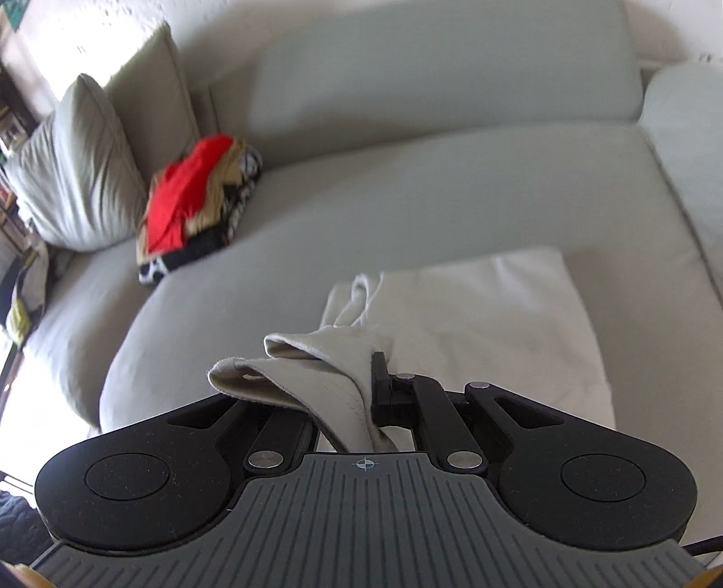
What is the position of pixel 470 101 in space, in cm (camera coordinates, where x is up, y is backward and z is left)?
(30.9, -48.1, -16.8)

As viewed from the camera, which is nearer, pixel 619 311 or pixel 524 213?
pixel 619 311

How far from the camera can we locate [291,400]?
0.08 meters

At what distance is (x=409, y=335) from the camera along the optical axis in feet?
0.90

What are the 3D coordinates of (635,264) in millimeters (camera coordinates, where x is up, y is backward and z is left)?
(22, -246, -254)

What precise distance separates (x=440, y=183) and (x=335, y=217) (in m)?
0.14

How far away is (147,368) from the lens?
358 millimetres

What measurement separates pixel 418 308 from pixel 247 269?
0.840 feet

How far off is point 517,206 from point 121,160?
80.8 cm

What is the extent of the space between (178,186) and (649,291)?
639 mm

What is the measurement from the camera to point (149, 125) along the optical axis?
0.60 m

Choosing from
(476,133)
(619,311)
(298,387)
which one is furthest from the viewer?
(476,133)

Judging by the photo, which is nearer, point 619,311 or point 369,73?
point 619,311

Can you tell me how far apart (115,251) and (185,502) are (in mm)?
950

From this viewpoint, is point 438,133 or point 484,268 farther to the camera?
point 438,133

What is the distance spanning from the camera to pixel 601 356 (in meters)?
0.21

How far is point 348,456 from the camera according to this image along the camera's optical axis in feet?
0.20

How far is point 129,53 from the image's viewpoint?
2.061ft

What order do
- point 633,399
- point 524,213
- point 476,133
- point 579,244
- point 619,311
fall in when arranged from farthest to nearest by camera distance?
point 476,133
point 524,213
point 579,244
point 619,311
point 633,399

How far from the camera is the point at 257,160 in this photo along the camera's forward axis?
0.61 meters

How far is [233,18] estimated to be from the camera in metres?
0.56

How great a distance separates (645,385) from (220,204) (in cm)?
59.0

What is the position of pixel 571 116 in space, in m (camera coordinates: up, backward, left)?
(0.279, -0.426, -0.331)
